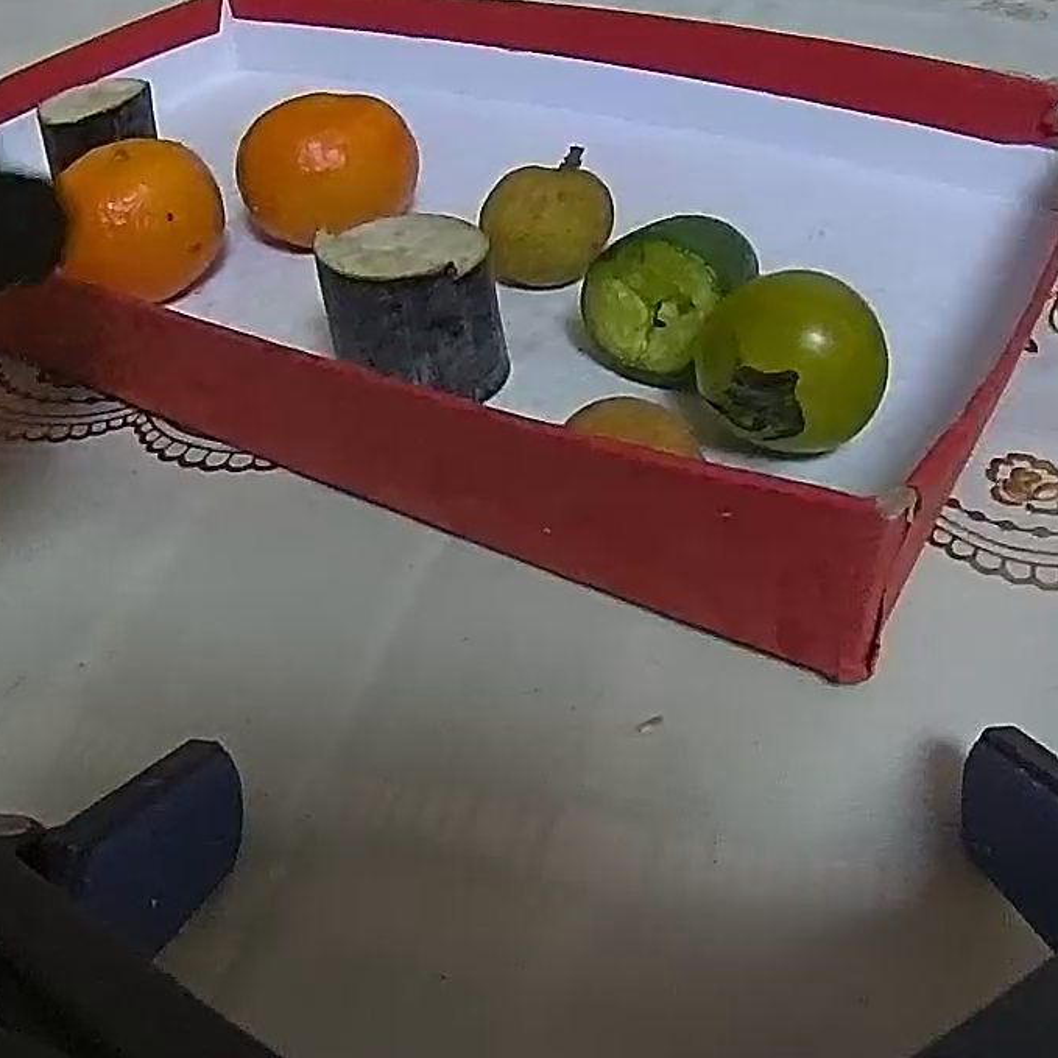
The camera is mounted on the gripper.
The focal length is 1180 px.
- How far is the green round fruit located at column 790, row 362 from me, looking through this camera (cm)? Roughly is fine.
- Somewhere near 20 centimeters.
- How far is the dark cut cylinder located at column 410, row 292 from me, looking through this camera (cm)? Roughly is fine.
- Somewhere near 21 centimeters.
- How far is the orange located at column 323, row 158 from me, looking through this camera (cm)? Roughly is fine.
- Somewhere near 27 centimeters.
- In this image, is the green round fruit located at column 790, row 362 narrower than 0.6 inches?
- Nope.
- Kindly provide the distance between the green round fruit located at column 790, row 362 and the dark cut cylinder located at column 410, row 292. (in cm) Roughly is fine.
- Straight line: 7 centimeters.
